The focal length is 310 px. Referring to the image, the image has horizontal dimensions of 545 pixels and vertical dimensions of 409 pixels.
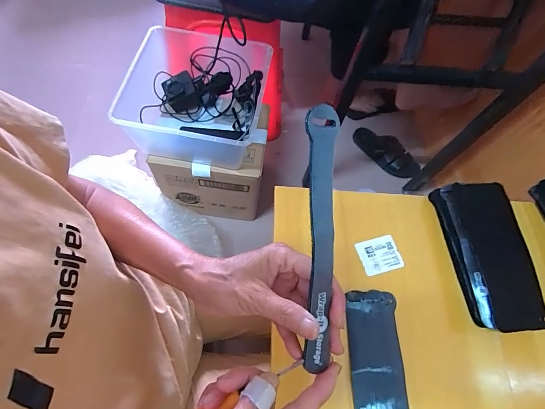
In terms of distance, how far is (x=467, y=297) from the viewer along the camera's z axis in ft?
1.438

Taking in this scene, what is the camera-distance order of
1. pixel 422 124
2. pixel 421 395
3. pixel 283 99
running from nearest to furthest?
pixel 421 395, pixel 422 124, pixel 283 99

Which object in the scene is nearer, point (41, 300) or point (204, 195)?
point (41, 300)

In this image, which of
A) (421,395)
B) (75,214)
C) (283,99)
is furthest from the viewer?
(283,99)

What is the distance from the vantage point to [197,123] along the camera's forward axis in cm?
78.9

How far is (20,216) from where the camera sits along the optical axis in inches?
7.95

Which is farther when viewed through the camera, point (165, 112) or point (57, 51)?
point (57, 51)

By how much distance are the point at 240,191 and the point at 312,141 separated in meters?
0.617

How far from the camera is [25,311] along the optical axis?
0.185 meters

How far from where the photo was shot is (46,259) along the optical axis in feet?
0.687

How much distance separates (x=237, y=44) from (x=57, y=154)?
0.568 metres

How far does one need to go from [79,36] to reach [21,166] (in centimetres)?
183.8

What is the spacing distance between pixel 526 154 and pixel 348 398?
2.383 feet

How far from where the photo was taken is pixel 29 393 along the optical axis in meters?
0.183

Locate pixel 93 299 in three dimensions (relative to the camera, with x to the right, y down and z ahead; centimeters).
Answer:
(-14.5, 7.6, 23.9)

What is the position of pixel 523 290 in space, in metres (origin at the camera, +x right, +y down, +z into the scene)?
(0.322, 0.111, 0.424)

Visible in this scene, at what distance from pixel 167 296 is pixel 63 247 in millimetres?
217

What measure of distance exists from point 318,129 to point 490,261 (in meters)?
0.370

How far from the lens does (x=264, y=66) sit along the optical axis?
757 millimetres

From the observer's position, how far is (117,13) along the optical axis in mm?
1534

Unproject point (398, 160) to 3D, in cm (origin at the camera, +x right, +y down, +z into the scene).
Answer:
(44.5, -15.8, 112.9)

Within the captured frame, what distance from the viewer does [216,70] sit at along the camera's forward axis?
0.785 metres

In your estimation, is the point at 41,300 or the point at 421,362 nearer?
the point at 41,300
